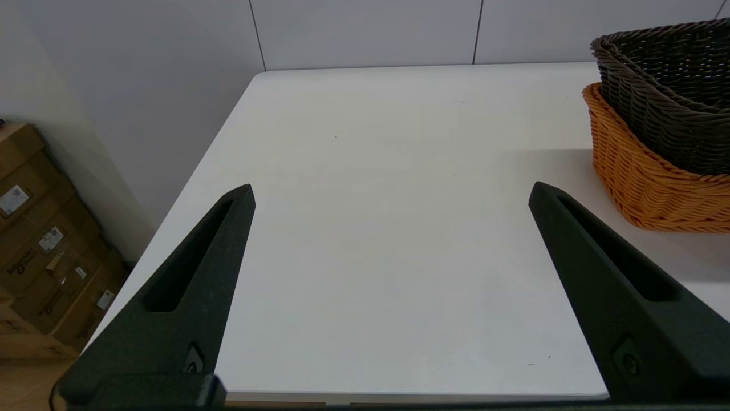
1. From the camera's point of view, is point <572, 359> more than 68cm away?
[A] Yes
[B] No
B
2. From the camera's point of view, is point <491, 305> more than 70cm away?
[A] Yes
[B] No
B
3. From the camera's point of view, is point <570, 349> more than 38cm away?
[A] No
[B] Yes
A
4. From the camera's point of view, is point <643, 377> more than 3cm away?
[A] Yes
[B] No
A
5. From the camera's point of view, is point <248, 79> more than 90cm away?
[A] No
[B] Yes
A
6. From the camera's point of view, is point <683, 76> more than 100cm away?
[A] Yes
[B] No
B
